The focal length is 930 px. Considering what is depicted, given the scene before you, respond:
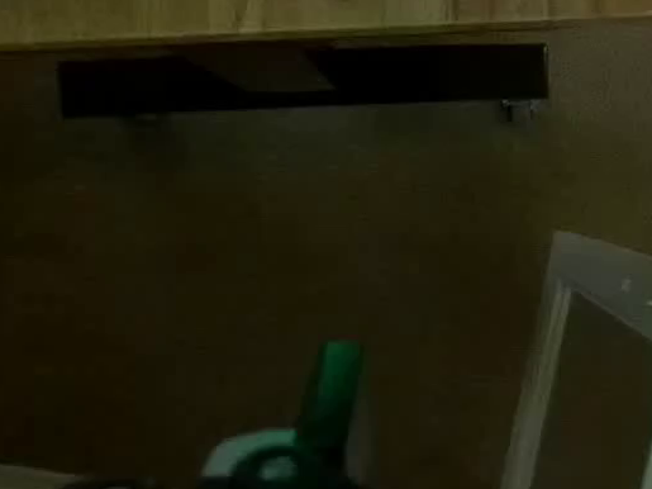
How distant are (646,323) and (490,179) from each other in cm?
64.5

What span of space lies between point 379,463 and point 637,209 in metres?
0.507

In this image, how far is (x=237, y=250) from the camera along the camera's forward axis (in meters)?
1.315

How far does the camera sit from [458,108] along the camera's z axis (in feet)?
4.149

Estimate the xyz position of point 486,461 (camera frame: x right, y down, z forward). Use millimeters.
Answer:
(228, 308, 1293)

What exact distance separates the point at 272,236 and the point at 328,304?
0.122 m

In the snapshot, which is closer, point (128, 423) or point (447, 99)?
point (447, 99)

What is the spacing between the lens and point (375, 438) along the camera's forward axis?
1.310 meters

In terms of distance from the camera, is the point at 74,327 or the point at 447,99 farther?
the point at 74,327

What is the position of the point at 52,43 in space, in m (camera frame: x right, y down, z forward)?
(-0.163, -0.121, 0.588)

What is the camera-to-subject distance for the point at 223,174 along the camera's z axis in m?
1.312

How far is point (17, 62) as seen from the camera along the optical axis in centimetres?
134.4

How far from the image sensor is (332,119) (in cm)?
128.8

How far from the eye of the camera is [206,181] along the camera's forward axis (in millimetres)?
1316

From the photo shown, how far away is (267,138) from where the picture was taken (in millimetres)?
1301

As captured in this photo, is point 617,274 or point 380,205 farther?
point 380,205

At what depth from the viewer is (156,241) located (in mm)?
1328

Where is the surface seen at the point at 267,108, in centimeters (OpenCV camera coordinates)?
(-7.6, -18.5, 128.7)

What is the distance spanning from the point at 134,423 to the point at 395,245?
445 mm

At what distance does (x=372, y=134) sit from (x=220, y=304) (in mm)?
317

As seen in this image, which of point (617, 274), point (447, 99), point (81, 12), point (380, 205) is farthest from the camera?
point (380, 205)

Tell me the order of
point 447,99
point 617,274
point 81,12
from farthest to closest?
point 447,99
point 617,274
point 81,12

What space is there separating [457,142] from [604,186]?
0.692ft
